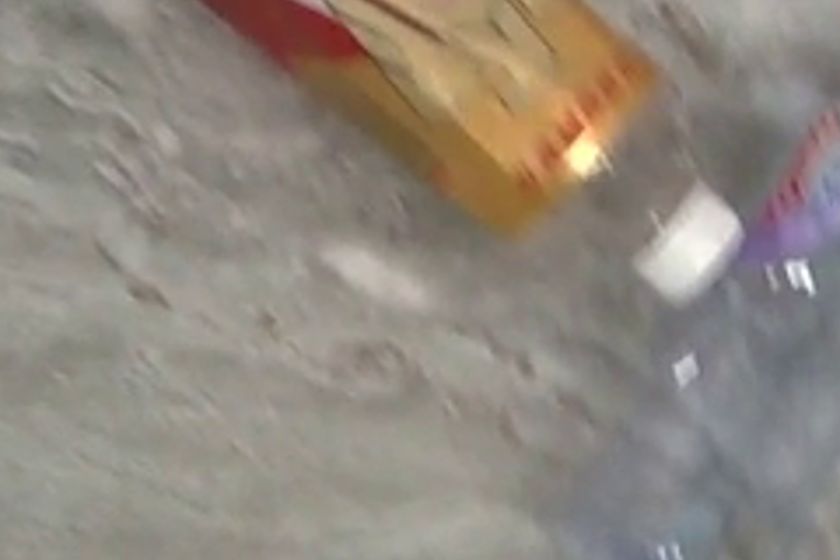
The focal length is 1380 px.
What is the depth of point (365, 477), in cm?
36.3
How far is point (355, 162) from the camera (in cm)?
40.2
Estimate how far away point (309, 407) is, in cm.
36.7
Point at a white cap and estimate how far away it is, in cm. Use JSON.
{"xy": [691, 243], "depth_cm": 36.8}
